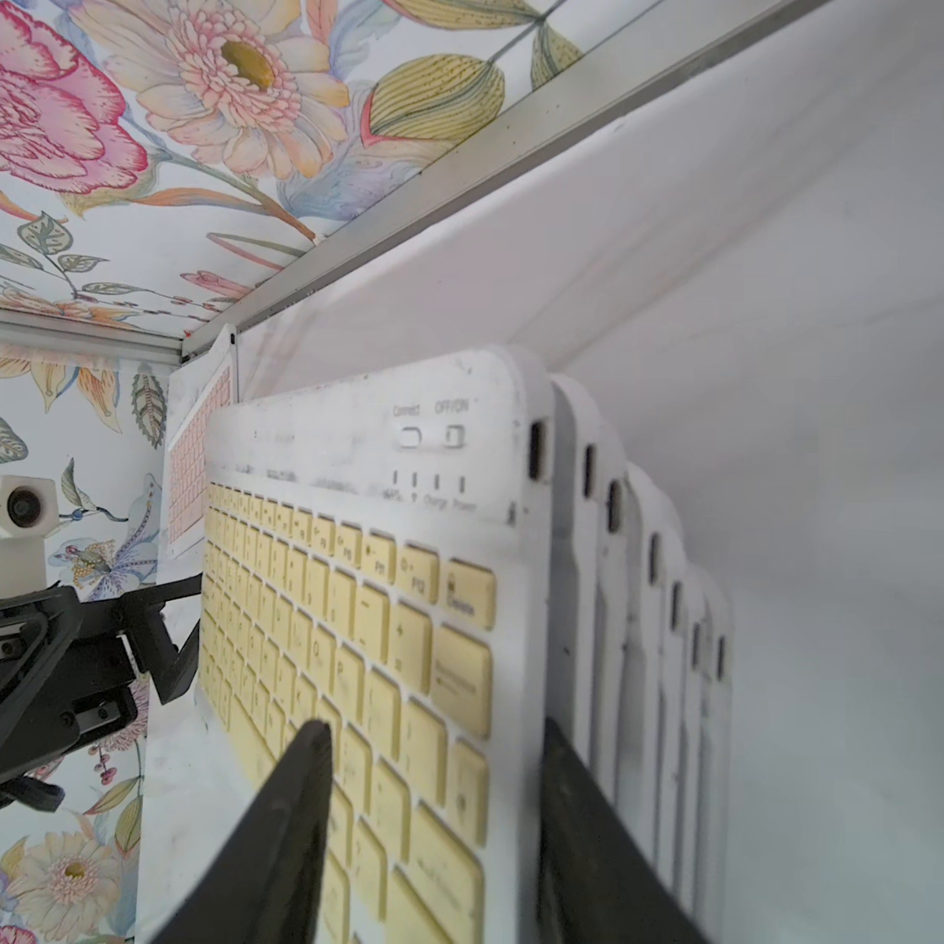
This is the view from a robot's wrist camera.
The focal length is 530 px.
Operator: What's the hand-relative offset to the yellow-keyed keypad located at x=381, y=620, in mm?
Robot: left 10, up 7, forward 25
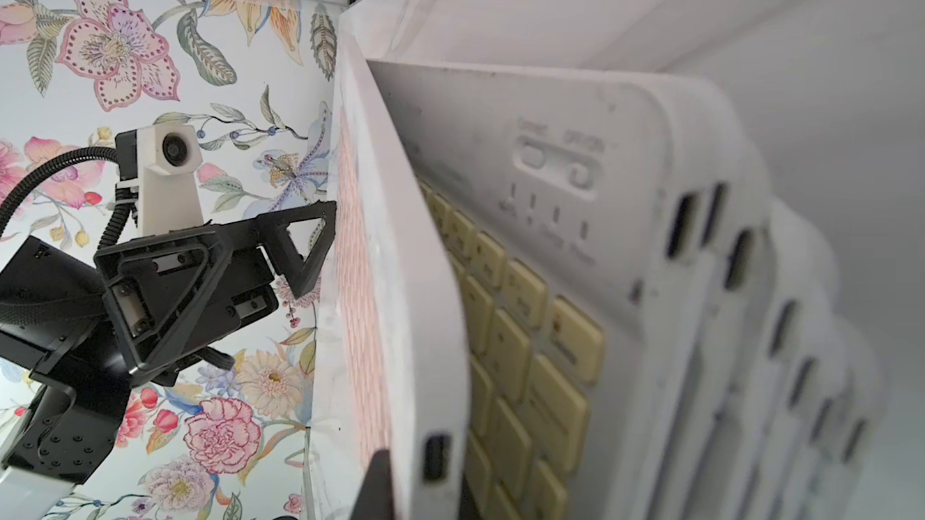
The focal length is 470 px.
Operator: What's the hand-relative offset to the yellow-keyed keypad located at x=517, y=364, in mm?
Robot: right 21, up 19, forward 11
